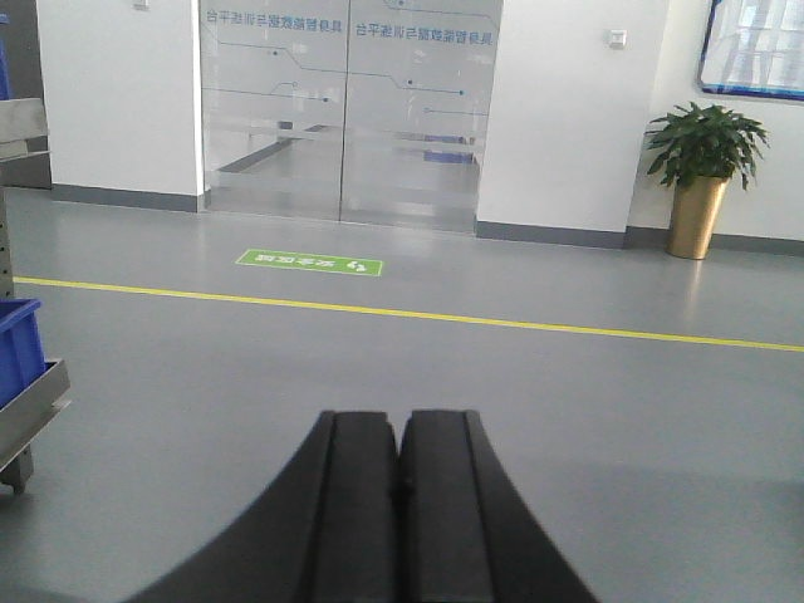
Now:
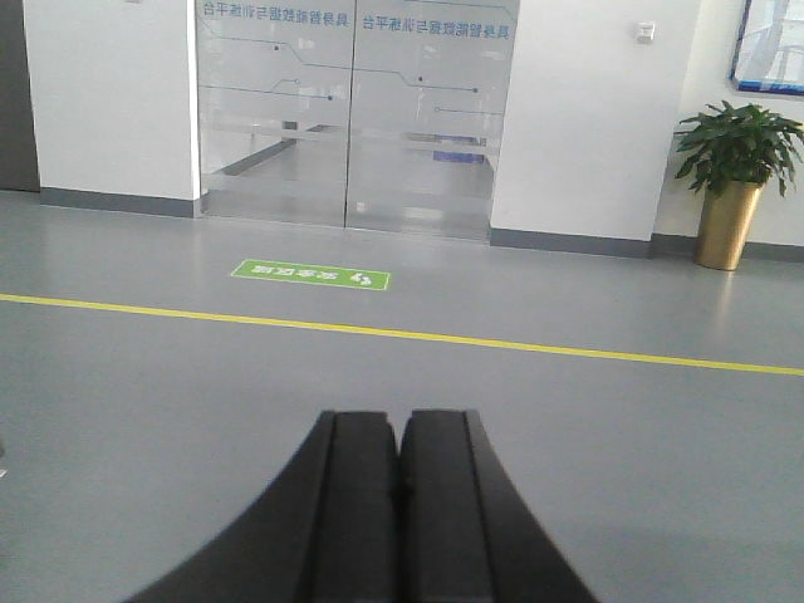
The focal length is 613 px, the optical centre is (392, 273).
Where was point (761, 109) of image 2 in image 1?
[725, 110]
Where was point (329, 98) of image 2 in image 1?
[325, 100]
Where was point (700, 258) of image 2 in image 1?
[671, 248]
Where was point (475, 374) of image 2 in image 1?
[460, 346]
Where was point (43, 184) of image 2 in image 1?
[55, 181]
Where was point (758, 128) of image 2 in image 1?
[720, 127]
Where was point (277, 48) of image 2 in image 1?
[275, 53]
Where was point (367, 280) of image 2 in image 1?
[362, 267]
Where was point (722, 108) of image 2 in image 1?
[690, 109]
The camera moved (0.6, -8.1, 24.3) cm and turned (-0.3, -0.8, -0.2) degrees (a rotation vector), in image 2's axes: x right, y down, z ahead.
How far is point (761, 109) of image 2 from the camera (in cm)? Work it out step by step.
In image 1: (725, 110)
Lens distortion: small
Without the rotation = (725, 110) rotated by (0.3, 0.8, 0.2) degrees = (737, 106)
Disparity in x = 737 − 761 = -24 px
Pixels from centre = 737 − 392 = 345 px
Depth = (focal length × move right − pixels from centre × move ahead) / disparity = (613 × 0.6 − 345 × 24.3) / (-24) = (367.8 − 8383.5) / (-24) = -8015.7 / (-24) = 334.0 cm
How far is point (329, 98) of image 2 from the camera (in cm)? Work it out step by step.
In image 1: (325, 100)
Lens distortion: small
Without the rotation = (325, 100) rotated by (0.3, 0.8, 0.2) degrees = (334, 97)
Disparity in x = 334 − 329 = 5 px, too small to triangulate
Depth by eye ≈ 354.7 cm
